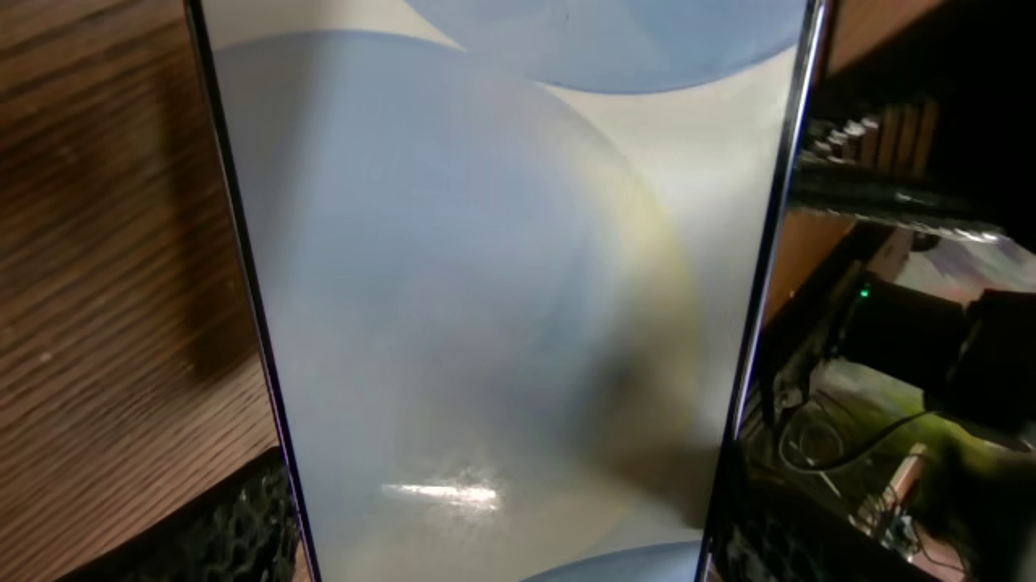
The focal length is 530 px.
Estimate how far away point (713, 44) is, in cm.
6.2
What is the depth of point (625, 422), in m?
0.083
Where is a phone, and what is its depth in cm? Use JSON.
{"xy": [509, 160], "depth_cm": 6.7}
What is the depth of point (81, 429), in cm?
12.8
